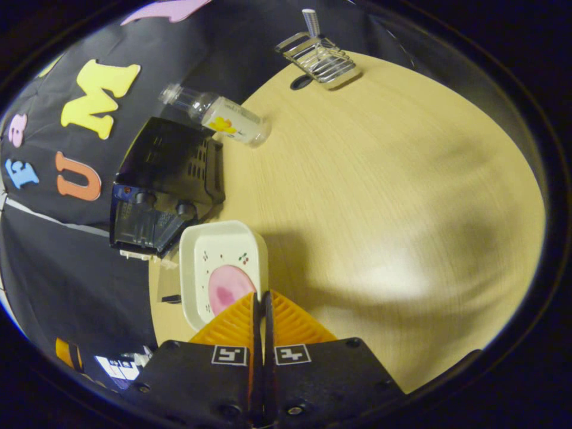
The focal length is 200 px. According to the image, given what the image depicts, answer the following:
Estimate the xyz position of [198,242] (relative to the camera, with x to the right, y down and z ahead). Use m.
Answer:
(-0.110, 0.040, 0.222)

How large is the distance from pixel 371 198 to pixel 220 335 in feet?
0.539

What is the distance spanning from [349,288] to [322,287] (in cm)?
2.8

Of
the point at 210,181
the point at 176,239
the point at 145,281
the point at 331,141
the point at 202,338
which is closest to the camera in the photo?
the point at 202,338

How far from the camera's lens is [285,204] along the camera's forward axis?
0.231 m

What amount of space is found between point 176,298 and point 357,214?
35.6 cm

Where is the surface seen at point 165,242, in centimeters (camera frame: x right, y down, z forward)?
(-31.2, 8.4, 42.6)

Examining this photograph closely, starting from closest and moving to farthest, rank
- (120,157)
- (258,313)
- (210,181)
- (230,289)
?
(258,313) < (230,289) < (210,181) < (120,157)

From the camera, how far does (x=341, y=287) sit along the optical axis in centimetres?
15.5

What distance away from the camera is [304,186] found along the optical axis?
218 mm

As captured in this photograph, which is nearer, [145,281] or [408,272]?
[408,272]

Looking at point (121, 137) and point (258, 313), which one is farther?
point (121, 137)

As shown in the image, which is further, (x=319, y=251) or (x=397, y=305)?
(x=319, y=251)

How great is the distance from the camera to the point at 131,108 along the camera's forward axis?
366 mm

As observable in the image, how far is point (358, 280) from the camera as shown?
0.147 m

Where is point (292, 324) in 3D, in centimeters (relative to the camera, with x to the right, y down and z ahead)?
(0.7, 7.2, 9.5)

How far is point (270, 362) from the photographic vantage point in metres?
0.059

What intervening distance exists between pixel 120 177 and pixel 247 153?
22.1 cm

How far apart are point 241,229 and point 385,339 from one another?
0.563 feet

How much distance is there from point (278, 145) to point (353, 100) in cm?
13.5

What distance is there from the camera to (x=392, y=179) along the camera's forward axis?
150 mm

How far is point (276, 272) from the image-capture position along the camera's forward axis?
0.208 meters

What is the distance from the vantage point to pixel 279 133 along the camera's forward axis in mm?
278
